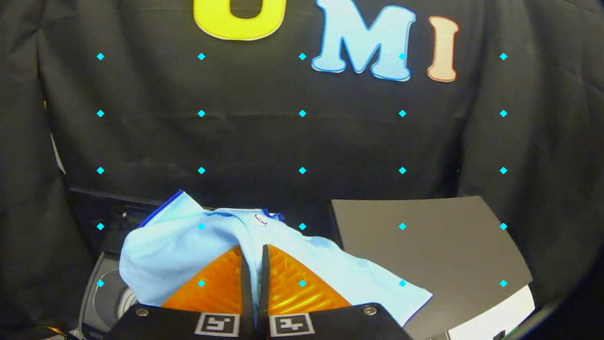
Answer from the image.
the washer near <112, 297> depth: 15 inches
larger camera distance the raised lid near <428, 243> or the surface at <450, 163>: the surface at <450, 163>
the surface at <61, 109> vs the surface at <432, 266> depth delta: 6 inches
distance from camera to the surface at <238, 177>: 37 inches
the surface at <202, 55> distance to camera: 26 inches
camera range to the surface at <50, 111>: 18 inches
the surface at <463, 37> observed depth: 31 inches
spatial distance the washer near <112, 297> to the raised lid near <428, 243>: 25 inches
